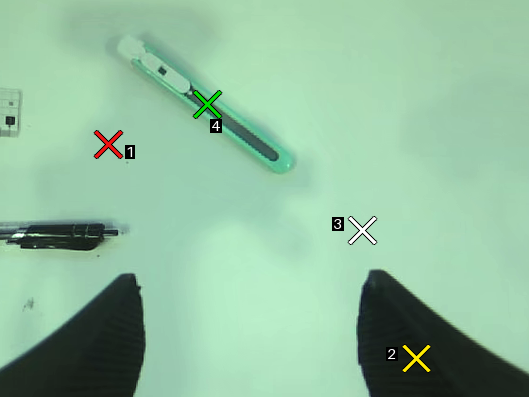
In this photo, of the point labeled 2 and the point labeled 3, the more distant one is the point labeled 3.
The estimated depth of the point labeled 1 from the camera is 0.286 m.
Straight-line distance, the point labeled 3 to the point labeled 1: 0.167 m.
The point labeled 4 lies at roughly 0.282 m from the camera.
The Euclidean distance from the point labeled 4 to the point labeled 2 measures 0.223 m.
